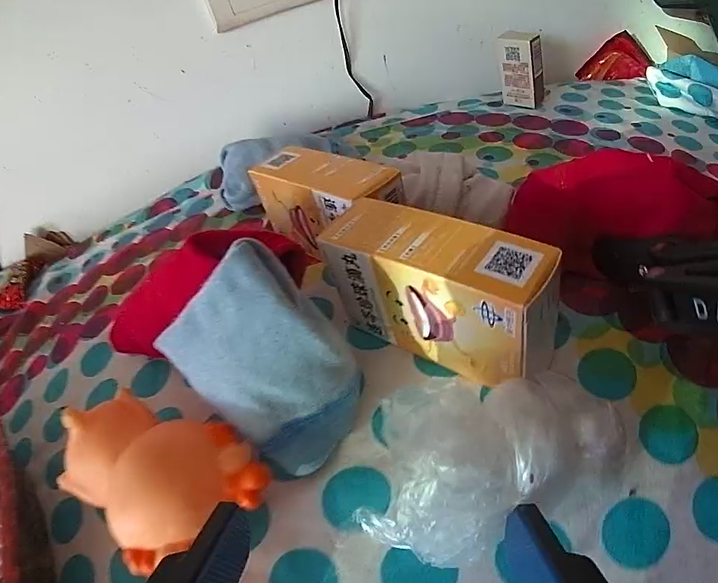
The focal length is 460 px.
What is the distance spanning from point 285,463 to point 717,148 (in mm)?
363

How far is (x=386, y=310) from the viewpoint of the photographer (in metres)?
0.18

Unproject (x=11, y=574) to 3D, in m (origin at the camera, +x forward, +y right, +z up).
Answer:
(0.108, -0.130, -0.093)

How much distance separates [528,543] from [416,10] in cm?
37.8

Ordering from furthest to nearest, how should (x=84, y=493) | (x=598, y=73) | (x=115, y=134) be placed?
(x=598, y=73)
(x=115, y=134)
(x=84, y=493)

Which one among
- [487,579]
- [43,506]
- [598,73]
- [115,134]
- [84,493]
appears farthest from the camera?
[598,73]

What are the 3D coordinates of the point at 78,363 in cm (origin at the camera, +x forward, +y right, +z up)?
(24.4, -17.3, -3.6)

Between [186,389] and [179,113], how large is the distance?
9.81 inches

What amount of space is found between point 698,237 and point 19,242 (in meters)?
0.51

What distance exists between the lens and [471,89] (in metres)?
0.38

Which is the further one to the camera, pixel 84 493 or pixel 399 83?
pixel 399 83

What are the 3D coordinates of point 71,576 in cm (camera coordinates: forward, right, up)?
(14.2, -12.8, -11.5)

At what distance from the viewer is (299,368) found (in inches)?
5.54

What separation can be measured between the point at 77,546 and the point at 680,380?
263 mm

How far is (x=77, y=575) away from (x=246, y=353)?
0.13 meters

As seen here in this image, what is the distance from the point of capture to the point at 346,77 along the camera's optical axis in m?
0.36

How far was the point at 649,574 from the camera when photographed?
0.327 feet

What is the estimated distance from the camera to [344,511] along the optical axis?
14.3 cm

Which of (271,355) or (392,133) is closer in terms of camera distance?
(271,355)

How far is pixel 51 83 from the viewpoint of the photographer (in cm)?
29.0

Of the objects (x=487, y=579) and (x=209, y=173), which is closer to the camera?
(x=487, y=579)

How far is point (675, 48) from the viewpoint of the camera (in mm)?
351

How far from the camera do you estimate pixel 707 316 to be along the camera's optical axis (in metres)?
0.10
